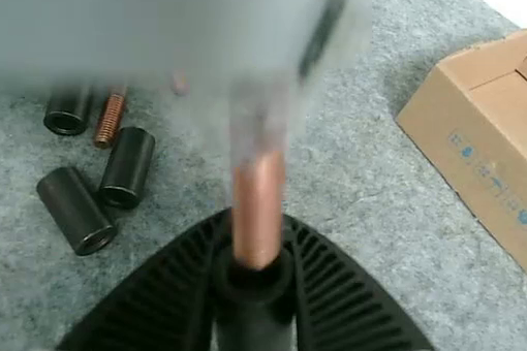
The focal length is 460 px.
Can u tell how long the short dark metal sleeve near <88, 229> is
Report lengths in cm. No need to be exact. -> Around 4 centimetres, longest side.
